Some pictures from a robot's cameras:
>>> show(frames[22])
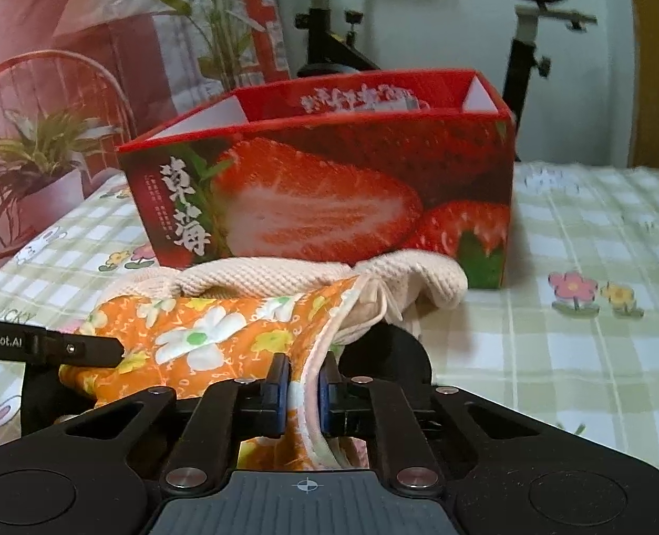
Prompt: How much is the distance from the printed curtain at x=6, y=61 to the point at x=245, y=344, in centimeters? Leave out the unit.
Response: 68.7

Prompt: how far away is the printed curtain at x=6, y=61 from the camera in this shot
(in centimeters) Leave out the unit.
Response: 42.4

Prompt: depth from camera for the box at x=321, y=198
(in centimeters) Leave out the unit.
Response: 26.3

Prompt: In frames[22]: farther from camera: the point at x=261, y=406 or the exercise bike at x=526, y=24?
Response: exercise bike at x=526, y=24

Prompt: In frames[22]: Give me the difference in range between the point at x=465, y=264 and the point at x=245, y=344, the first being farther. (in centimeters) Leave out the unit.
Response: 9.5

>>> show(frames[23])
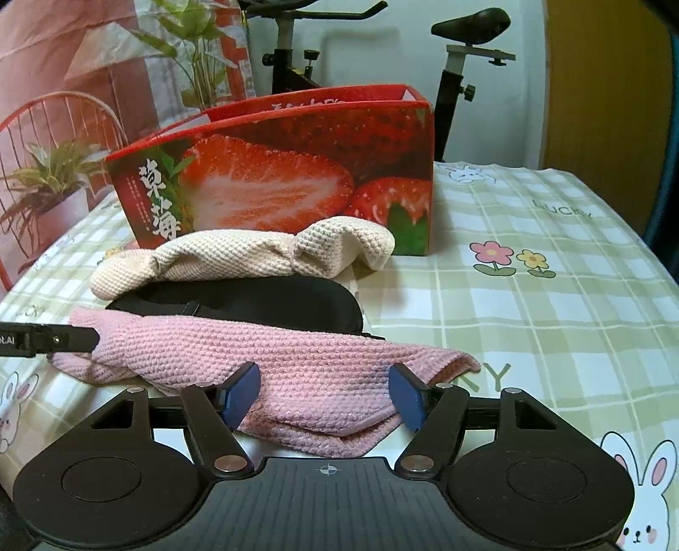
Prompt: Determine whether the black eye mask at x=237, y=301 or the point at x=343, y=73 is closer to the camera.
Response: black eye mask at x=237, y=301

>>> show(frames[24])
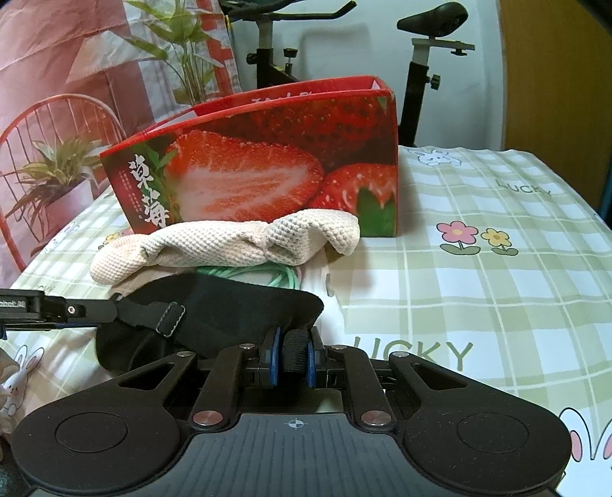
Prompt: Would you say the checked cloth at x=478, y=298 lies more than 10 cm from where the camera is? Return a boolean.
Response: true

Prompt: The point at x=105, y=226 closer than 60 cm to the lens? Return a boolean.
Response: true

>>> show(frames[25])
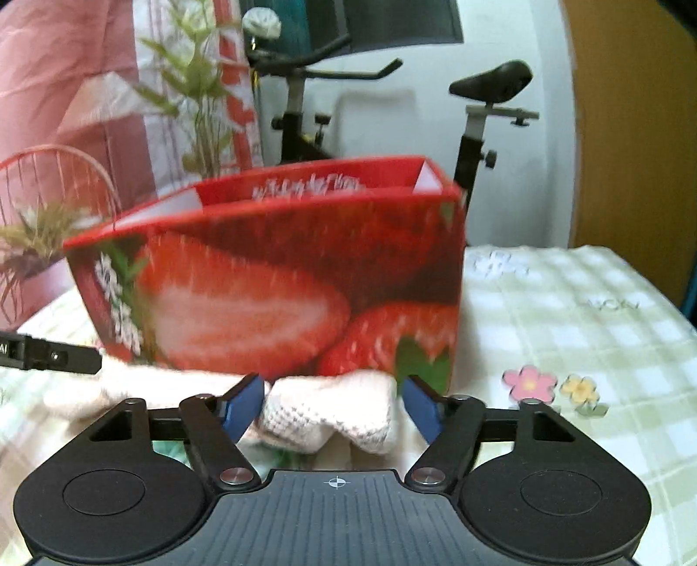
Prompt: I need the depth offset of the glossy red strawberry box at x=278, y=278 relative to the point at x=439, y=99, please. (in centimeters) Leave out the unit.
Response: -77.0

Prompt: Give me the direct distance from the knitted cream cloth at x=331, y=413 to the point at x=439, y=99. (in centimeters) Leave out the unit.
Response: 118.6

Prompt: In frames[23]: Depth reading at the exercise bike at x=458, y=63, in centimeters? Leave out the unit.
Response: 66.2

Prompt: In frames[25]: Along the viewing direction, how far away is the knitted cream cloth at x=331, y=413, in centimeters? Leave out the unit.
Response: 11.7

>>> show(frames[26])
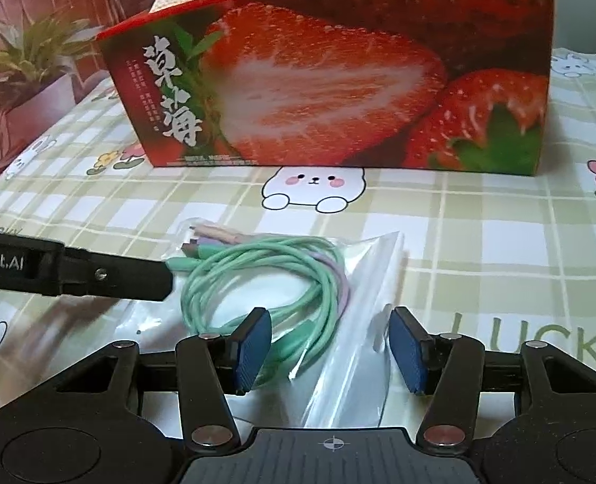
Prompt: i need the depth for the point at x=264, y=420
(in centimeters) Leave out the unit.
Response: 14.7

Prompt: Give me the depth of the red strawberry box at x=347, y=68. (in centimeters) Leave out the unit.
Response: 20.6

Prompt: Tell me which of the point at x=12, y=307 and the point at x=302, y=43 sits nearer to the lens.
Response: point at x=302, y=43

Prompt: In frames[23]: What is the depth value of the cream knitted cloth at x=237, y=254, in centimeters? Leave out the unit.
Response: 21.0

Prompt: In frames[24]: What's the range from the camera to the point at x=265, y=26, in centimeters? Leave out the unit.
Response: 79.0

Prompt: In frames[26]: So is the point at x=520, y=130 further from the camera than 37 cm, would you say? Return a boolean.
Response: false

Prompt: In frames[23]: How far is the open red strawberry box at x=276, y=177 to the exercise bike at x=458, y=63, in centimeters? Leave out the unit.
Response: 82.8

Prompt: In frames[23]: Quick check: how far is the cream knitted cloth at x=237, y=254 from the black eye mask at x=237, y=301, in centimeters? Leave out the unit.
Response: 3.2

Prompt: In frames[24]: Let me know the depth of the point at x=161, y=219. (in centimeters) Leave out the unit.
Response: 29.1

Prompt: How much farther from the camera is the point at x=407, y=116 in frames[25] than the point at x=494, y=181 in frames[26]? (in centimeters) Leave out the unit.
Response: 81.0

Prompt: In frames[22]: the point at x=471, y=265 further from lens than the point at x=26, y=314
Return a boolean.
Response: false

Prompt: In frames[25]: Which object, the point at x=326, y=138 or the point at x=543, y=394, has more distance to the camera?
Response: point at x=326, y=138

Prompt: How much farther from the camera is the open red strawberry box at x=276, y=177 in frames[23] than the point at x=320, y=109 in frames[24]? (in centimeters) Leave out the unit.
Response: 5.0

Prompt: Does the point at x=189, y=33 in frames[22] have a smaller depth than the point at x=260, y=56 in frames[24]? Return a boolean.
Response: true

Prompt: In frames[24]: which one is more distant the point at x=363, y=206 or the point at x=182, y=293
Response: point at x=363, y=206

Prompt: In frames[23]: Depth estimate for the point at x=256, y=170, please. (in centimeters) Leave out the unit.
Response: 23.2

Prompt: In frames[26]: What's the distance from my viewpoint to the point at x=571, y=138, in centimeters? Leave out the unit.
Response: 22.9

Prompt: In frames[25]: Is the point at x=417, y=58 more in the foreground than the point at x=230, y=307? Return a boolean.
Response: false

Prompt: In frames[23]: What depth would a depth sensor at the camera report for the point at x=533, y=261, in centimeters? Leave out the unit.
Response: 23.4

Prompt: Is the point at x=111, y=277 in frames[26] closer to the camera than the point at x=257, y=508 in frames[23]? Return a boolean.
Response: false

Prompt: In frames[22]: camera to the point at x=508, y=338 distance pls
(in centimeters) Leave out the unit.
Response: 22.8

